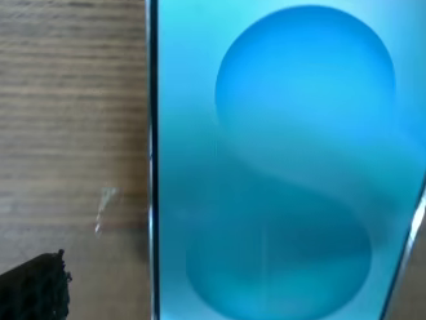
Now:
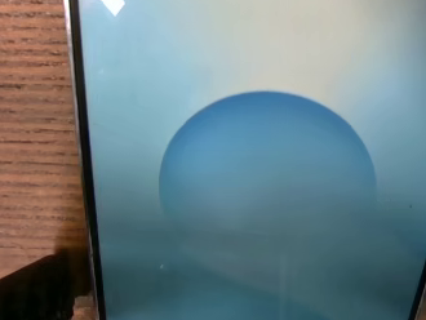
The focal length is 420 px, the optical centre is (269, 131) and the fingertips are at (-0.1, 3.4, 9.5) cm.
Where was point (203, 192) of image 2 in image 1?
[255, 94]
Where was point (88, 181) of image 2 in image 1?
[153, 87]
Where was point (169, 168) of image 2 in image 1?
[225, 74]
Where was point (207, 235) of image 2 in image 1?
[255, 132]
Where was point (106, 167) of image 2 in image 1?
[170, 74]
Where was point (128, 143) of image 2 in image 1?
[191, 52]
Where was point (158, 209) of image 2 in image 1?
[212, 112]
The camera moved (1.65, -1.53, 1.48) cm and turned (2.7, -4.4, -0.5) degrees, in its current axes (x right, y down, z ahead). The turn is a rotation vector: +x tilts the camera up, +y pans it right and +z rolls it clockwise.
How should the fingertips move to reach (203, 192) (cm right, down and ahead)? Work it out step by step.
In image 1: (255, 94)
Lens distortion: small
Corrected for the turn = (255, 94) rotated by (-2.7, 4.4, 0.5) degrees = (288, 114)
Shift in x = 288 − 203 = 85 px
Pixels from centre = 288 − 269 = 19 px
Depth = (focal length × move right − pixels from centre × move ahead) / shift = (420 × 1.65 − 19 × 1.48) / 85 = (693 − 28.12) / 85 = 664.88 / 85 = 7.8 cm
Right of the camera = (x − centre x) × depth / focal length = (203 − 269) × 7.8 / 420 = -1.2 cm
Down from the camera = (y − centre y) × depth / focal length = (192 − 131) × 7.8 / 420 = 1.1 cm
Offset = (right, down, depth) − fingertips = (-1.2, 1.1, 7.8) − (-0.1, 3.4, 9.5) = (-1.1, -2.3, -1.7) cm
Would closing now pinch that exact spot? no
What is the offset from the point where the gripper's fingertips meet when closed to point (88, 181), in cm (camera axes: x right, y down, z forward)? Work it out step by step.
In image 1: (153, 87)
Lens distortion: small
Corrected for the turn = (153, 87) rotated by (-2.7, 4.4, 0.5) degrees = (188, 107)
Shift in x = 188 − 88 = 100 px
Pixels from centre = 188 − 269 = -81 px
Depth = (focal length × move right − pixels from centre × move ahead) / shift = (420 × 1.65 − (-81) × 1.48) / 100 = (693 − (-119.88)) / 100 = 812.88 / 100 = 8.1 cm
Right of the camera = (x − centre x) × depth / focal length = (88 − 269) × 8.1 / 420 = -3.5 cm
Down from the camera = (y − centre y) × depth / focal length = (181 − 131) × 8.1 / 420 = 1.0 cm
Offset = (right, down, depth) − fingertips = (-3.5, 1.0, 8.1) − (-0.1, 3.4, 9.5) = (-3.4, -2.4, -1.4) cm
Would closing now pinch that exact spot? no
